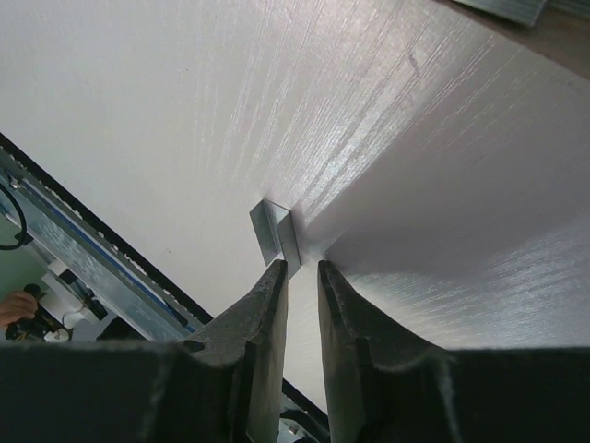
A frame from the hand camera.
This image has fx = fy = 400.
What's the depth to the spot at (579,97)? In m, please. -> The spot at (579,97) sits about 0.060 m away.
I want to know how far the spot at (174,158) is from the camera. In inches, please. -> It's about 6.6 in away.
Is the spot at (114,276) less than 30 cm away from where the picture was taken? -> No
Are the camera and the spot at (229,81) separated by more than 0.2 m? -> No
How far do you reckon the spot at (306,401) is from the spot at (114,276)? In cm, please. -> 28.1 cm or so.
